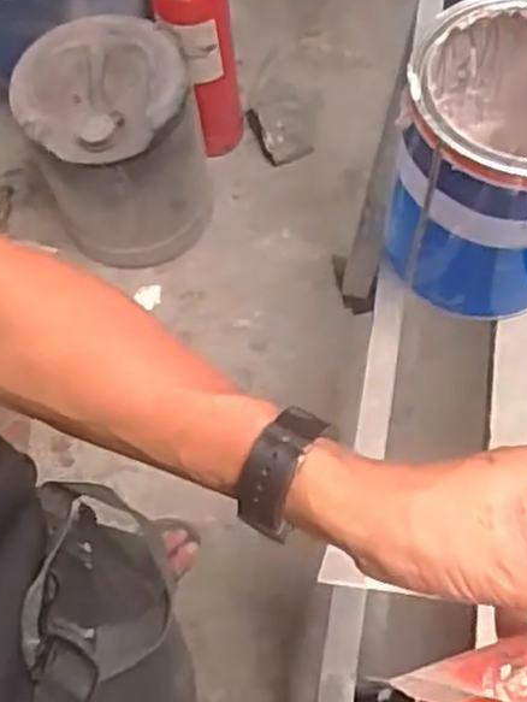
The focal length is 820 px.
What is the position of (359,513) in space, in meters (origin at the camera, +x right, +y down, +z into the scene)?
(0.040, 0.069, 0.348)

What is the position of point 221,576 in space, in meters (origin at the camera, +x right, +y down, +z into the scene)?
(-0.072, 0.390, 1.433)

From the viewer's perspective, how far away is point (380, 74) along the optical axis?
6.363 feet

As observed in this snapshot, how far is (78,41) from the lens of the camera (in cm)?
149.7

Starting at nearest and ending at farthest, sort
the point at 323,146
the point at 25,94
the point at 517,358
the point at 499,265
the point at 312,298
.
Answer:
the point at 499,265 → the point at 517,358 → the point at 25,94 → the point at 312,298 → the point at 323,146

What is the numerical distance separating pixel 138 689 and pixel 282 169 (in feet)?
5.161

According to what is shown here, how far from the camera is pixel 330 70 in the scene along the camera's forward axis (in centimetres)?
201.7

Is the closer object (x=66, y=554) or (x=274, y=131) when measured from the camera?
(x=66, y=554)

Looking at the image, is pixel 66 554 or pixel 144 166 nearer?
pixel 66 554

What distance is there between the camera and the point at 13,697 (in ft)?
1.037

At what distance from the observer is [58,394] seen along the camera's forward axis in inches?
15.42

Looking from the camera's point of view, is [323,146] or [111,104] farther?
[323,146]

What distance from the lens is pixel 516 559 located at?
32.8cm

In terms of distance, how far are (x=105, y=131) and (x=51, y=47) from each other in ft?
0.883

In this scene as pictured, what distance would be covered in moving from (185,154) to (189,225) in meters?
0.245

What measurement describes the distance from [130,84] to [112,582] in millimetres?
1216

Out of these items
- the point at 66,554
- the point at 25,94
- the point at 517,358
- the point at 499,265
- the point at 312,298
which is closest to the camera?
the point at 66,554

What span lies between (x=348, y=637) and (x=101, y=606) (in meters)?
0.289

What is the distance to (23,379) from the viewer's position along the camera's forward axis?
39.3 cm

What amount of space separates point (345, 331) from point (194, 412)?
125.0 cm

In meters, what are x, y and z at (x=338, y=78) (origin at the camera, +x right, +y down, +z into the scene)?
(0.180, -0.650, 1.956)

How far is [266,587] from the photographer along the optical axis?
1.400 m

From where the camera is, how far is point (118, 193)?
4.836 feet
